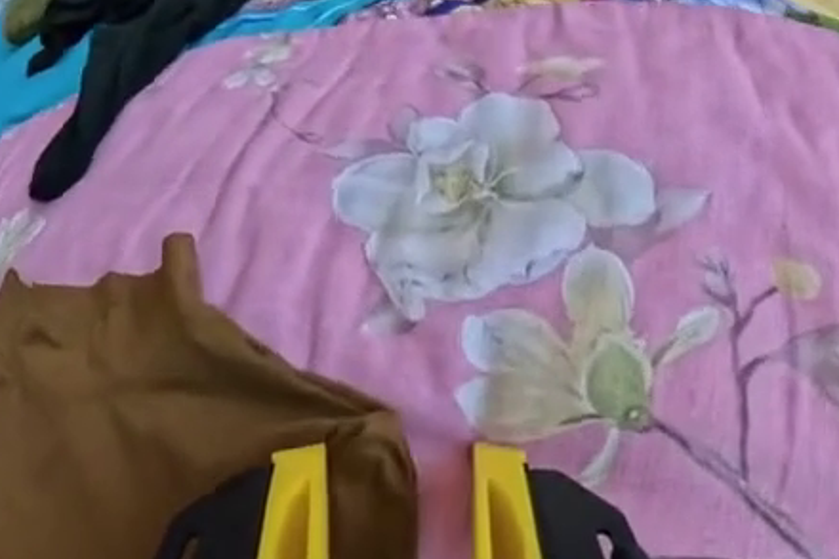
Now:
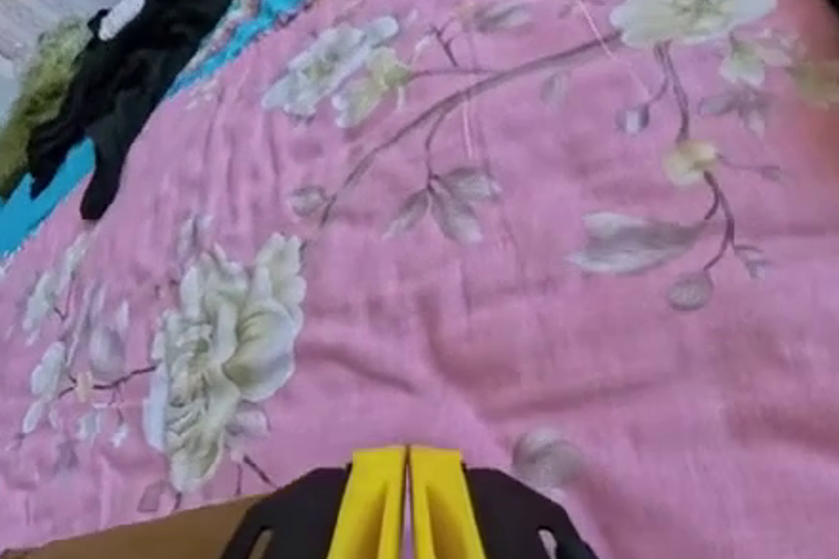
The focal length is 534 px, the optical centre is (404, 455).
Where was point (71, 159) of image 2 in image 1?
[77, 52]
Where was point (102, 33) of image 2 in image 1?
out of view
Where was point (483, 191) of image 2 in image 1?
out of view
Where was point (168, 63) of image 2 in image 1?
out of view
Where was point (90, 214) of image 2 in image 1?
[43, 188]
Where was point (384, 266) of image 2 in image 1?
out of view
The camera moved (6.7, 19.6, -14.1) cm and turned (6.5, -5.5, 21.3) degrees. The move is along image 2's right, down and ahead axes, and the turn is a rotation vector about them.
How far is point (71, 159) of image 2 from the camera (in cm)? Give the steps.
Same point in image 1: (77, 52)
Lens distortion: too large to triangulate
Depth ≈ 60.9 cm
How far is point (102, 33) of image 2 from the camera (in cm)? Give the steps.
Same point in image 1: out of view, so can't triangulate
Depth ≈ 72.6 cm
